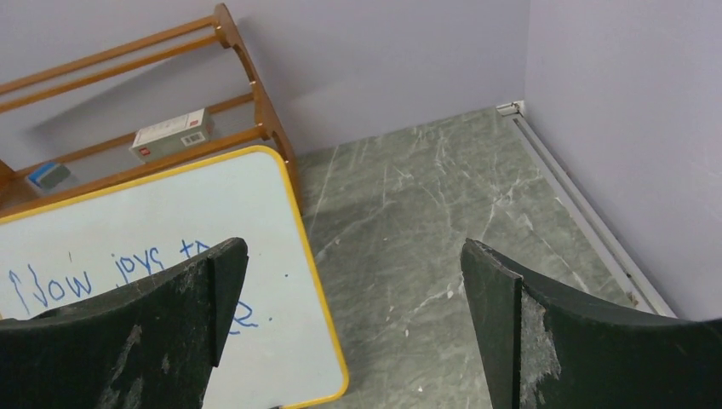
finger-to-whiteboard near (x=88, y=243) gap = 36.2 centimetres
